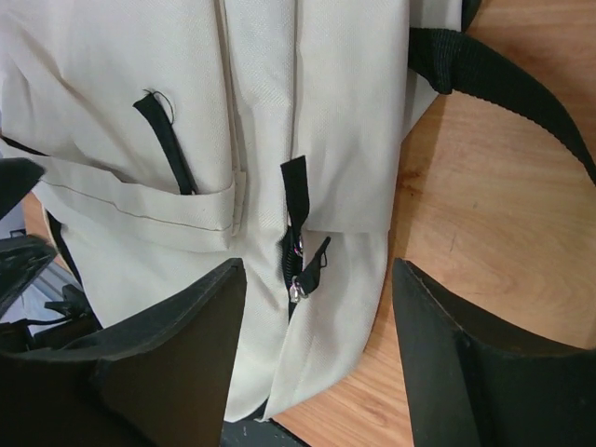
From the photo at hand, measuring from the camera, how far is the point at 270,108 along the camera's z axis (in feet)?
0.595

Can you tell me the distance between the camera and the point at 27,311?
590 millimetres

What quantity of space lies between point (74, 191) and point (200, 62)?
14.0 cm

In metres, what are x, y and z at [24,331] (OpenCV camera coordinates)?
(-0.271, 0.108, 0.408)

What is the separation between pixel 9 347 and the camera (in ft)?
1.261

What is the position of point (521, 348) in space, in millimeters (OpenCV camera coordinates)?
(39, 22, 67)

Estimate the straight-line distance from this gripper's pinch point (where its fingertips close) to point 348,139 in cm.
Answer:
6.4

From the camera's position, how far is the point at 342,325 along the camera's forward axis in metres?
0.213

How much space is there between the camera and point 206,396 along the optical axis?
0.102 meters

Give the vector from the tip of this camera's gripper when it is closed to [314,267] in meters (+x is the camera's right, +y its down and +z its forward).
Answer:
(0.006, 0.004, 0.040)

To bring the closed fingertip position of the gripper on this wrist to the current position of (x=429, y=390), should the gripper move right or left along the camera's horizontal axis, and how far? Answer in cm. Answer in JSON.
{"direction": "right", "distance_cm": 3.0}

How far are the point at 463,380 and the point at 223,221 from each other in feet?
0.457

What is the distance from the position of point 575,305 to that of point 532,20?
116 millimetres

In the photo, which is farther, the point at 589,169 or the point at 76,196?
the point at 76,196

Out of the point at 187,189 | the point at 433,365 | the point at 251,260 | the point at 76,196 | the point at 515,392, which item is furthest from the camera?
the point at 76,196

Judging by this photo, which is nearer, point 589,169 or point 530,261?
point 589,169

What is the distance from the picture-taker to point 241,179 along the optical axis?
0.194 m

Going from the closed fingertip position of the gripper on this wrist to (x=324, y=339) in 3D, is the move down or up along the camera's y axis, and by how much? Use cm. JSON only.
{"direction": "down", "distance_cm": 4.5}

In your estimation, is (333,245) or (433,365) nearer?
(433,365)

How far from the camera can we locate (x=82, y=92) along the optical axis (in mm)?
227

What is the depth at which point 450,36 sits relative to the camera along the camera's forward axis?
0.151m

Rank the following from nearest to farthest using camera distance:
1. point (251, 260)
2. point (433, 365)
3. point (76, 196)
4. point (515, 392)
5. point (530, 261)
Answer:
point (515, 392) → point (433, 365) → point (530, 261) → point (251, 260) → point (76, 196)

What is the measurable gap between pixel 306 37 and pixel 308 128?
0.038 metres

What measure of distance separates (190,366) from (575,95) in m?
0.161

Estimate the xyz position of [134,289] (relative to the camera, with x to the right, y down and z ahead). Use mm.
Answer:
(-132, 53, 330)

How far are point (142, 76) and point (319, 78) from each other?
0.281 ft

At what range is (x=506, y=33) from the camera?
155 mm
